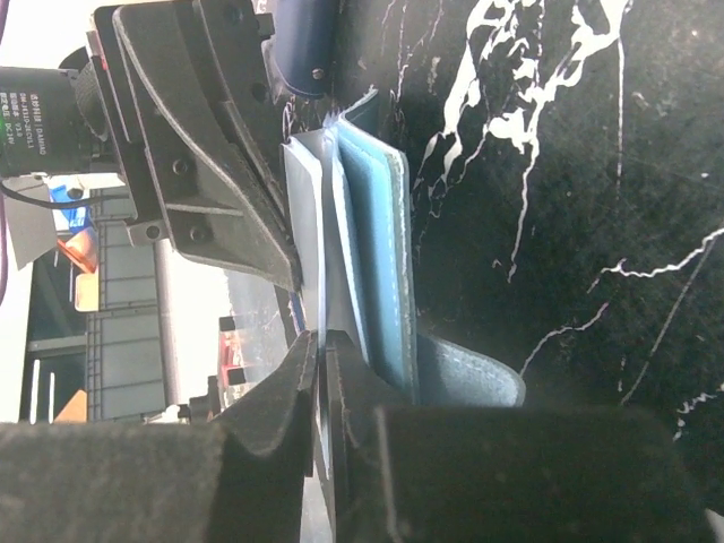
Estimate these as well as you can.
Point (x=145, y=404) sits 2.19m from the camera.
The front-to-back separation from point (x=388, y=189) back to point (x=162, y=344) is 2.26m.
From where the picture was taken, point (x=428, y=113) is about 0.20m away.
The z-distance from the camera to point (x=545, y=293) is 0.15m.
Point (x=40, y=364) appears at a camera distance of 2.46m.
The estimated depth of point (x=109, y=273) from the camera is 2.53m.
